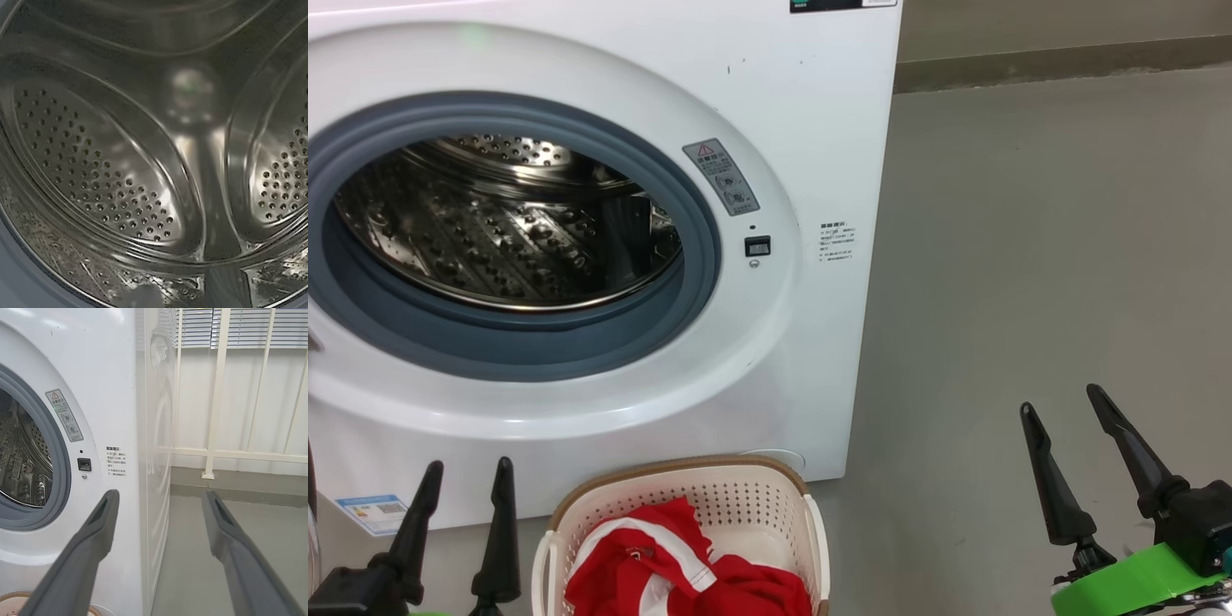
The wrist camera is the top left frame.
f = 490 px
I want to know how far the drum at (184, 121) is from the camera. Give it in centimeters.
It's 68.0 cm away.
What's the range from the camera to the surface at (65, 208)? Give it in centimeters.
Roughly 72.9 cm.
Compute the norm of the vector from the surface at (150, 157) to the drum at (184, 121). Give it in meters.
Best guess: 0.069 m.
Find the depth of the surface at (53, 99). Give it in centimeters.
The camera is 69.0 cm from the surface at (53, 99).
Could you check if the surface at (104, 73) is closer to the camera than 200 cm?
yes
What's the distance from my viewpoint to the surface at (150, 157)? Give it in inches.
About 27.5 in from the camera.
